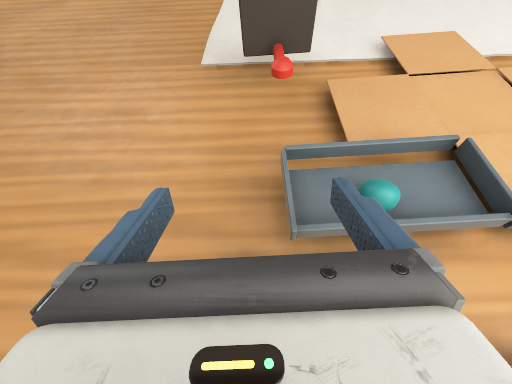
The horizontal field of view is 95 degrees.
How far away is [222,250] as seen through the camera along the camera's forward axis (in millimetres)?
298

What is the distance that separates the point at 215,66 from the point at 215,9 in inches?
12.14

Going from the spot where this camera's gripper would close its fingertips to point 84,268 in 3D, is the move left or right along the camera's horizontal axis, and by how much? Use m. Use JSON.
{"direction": "left", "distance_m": 0.052}

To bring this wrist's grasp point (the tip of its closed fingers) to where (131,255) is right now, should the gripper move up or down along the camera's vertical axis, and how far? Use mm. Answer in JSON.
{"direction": "down", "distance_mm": 28}

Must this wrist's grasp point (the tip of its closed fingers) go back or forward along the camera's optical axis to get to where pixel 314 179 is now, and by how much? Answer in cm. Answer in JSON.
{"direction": "forward", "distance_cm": 13.4}

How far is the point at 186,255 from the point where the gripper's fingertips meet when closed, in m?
0.176

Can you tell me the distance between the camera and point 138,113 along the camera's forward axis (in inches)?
17.84

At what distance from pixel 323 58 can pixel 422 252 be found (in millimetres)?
538

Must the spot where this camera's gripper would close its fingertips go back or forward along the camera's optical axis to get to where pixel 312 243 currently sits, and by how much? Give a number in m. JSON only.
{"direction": "forward", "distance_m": 0.134}

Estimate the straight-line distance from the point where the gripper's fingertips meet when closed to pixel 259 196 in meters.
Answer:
0.175

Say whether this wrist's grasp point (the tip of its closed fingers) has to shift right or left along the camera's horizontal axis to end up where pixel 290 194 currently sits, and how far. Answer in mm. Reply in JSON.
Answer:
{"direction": "right", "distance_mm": 41}

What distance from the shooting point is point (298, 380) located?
45 millimetres

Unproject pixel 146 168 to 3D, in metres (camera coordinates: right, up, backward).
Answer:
(-0.176, 0.038, -0.378)

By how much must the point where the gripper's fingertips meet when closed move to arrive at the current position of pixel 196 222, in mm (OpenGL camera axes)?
(-78, -40, -157)

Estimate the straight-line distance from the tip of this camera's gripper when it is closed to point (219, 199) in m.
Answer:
0.182

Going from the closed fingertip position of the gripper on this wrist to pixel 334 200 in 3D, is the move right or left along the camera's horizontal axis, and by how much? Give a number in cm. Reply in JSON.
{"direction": "right", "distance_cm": 5.6}

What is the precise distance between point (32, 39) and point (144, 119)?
53.6 cm

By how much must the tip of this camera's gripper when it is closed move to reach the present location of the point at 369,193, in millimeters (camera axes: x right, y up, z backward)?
(123, 1, -83)

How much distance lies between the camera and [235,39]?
584mm

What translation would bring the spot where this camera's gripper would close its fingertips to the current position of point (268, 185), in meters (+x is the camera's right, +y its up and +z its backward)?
(0.022, 0.012, -0.184)
